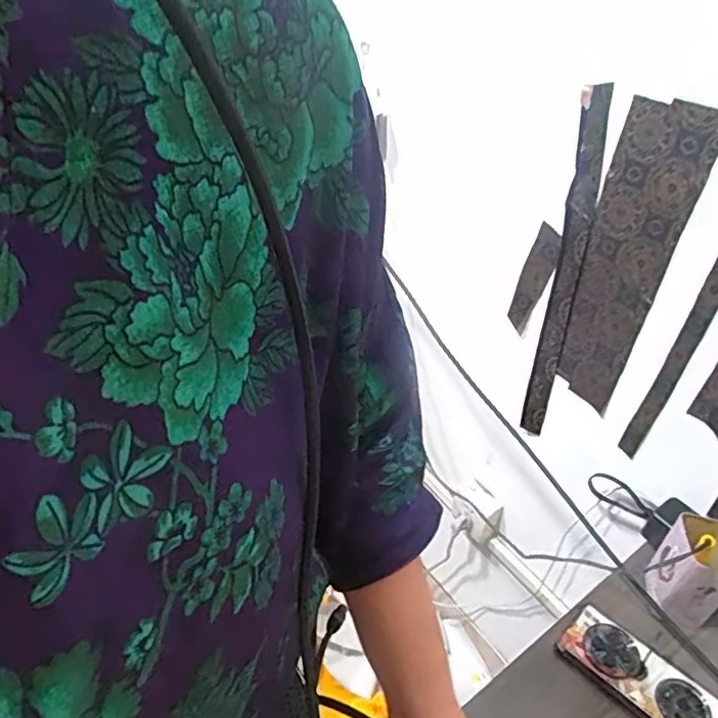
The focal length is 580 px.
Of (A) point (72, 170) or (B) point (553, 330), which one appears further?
(B) point (553, 330)

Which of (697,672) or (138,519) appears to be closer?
(138,519)

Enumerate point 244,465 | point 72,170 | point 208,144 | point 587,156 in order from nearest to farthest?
point 72,170, point 208,144, point 244,465, point 587,156

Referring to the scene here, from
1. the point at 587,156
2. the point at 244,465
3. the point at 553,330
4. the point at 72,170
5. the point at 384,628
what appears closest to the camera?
the point at 72,170

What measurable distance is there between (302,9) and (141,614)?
21.7 centimetres

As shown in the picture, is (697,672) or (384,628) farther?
(697,672)

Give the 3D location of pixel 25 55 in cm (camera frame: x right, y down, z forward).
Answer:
(-8.4, -7.6, 14.9)

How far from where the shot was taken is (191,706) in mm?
227

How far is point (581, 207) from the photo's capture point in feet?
2.56

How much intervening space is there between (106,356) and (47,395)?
0.79 inches

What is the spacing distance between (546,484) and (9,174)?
3.098 feet

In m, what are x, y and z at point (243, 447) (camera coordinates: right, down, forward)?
(-0.043, 0.033, 0.219)

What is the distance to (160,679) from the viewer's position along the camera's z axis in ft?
0.69

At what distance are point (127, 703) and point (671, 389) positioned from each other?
2.413 feet

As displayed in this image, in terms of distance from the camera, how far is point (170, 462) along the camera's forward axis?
7.65 inches

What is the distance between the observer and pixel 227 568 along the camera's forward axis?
0.710 feet

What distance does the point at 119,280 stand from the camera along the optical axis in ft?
0.57

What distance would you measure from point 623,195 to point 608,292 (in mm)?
124

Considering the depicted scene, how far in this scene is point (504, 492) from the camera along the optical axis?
107.7 cm

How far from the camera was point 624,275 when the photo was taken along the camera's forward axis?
0.75 meters

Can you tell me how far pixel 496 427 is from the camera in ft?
3.43

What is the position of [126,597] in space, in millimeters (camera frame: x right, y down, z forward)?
(-78, 81, 196)

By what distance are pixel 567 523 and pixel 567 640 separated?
0.34m
